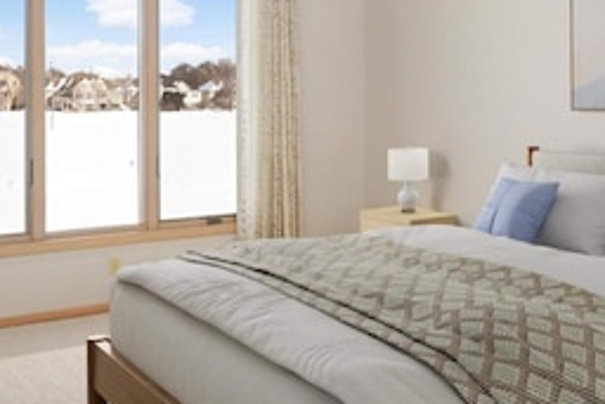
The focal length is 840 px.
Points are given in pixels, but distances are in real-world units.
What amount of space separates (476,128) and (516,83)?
44cm

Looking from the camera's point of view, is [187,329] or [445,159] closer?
[187,329]

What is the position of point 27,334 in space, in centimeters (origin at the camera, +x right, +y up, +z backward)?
(-157, -74, -494)

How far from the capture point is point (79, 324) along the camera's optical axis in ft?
16.8

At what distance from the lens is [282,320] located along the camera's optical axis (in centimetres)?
252

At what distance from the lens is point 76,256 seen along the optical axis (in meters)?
5.29

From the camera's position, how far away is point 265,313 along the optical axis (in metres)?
2.61

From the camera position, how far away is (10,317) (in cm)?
509

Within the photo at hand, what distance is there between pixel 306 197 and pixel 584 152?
2.20 meters

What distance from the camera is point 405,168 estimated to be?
17.3 ft

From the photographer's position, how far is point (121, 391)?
3.14 m

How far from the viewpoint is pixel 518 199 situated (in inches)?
160

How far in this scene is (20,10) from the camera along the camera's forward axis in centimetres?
502

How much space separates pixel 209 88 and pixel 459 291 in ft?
11.3

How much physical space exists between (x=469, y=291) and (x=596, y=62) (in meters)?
2.21

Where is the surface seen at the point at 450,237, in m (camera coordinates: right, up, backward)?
(0.66, -0.15, -3.80)

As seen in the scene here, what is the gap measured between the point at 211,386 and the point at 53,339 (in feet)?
8.39

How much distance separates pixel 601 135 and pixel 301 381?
9.27ft

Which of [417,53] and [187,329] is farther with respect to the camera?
[417,53]

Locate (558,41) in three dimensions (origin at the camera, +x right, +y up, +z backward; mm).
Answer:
(1433, 898, -4597)
